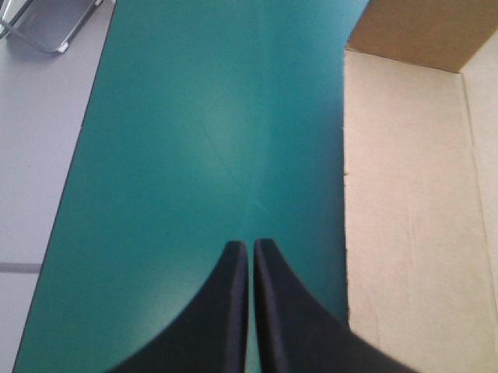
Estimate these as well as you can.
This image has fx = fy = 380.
the teal-green cover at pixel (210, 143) lateral side relative to the gripper ... left
remaining fingertip advance to the teal-green cover ... 0.23 m
